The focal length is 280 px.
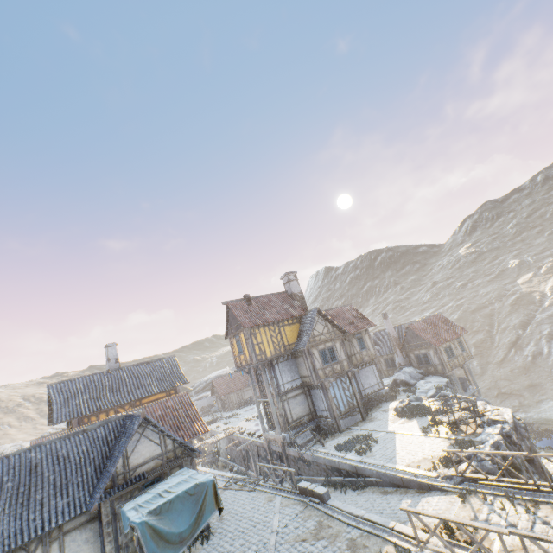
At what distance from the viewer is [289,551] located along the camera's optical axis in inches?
423

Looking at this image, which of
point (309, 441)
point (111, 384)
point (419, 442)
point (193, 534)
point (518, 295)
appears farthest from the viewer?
point (518, 295)

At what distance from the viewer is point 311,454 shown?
18922 mm

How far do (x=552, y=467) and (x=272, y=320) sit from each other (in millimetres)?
26373

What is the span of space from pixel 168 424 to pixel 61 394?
9.13 metres

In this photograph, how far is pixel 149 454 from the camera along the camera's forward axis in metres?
14.0

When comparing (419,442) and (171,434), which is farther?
(419,442)

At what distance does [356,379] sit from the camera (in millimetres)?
26484

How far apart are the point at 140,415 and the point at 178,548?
5649mm

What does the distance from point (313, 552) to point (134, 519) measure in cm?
670

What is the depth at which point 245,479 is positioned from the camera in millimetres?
18094

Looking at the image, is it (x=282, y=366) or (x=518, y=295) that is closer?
(x=282, y=366)

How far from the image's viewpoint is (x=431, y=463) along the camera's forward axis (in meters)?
13.8

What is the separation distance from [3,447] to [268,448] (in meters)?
48.8

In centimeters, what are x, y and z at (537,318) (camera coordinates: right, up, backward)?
(4682, -751, -4953)

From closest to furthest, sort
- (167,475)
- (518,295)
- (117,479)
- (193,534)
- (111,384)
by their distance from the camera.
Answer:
(193,534) < (117,479) < (167,475) < (111,384) < (518,295)

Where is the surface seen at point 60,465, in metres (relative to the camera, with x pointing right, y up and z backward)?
(-10.07, -8.79, -12.87)

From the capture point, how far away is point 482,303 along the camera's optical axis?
214 ft

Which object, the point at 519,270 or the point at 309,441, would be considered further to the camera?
the point at 519,270

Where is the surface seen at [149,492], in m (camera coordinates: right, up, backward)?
(-5.60, -9.53, -12.23)

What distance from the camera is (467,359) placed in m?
32.5

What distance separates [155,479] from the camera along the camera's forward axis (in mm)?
13594

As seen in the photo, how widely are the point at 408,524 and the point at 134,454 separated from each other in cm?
1249
